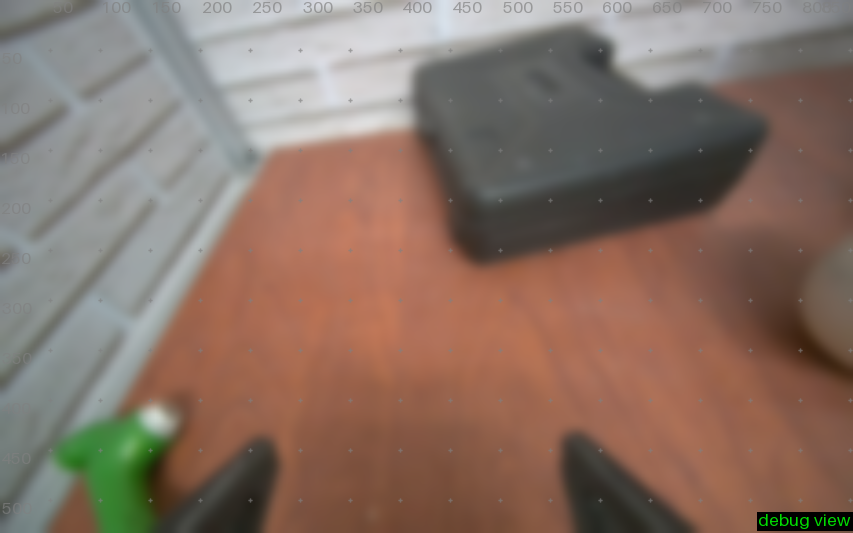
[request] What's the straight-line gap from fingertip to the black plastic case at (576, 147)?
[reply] The fingertips are 18.1 centimeters from the black plastic case at (576, 147).
